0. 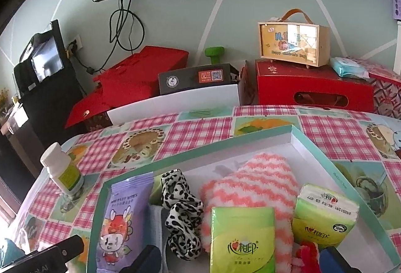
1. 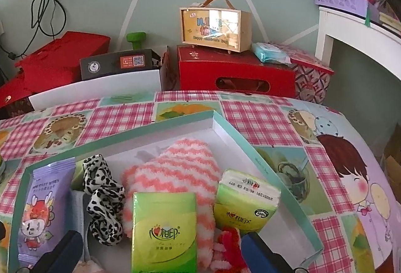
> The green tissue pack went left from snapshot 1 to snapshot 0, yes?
no
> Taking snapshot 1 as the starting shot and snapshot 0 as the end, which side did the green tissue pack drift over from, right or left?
left
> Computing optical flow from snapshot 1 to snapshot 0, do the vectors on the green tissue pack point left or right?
right
